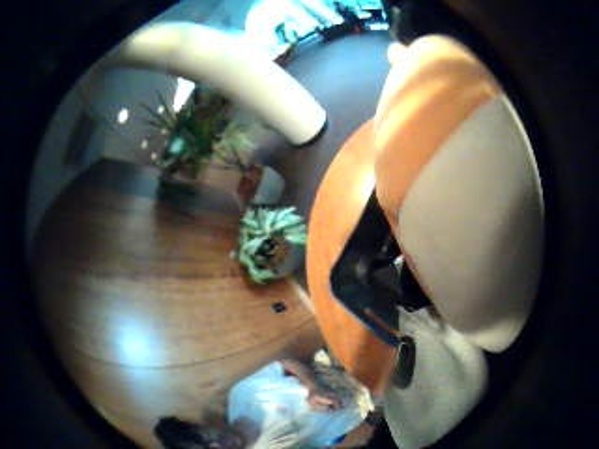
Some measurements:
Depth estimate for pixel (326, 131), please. 54.7 inches
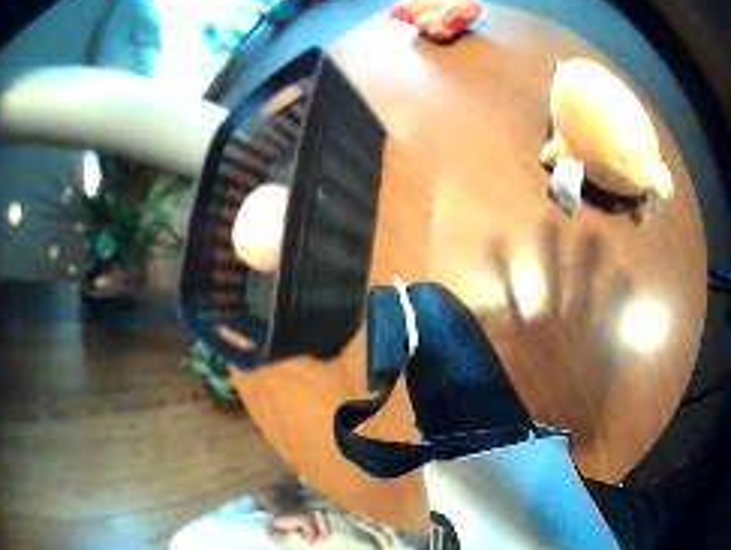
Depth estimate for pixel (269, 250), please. 10.4 inches
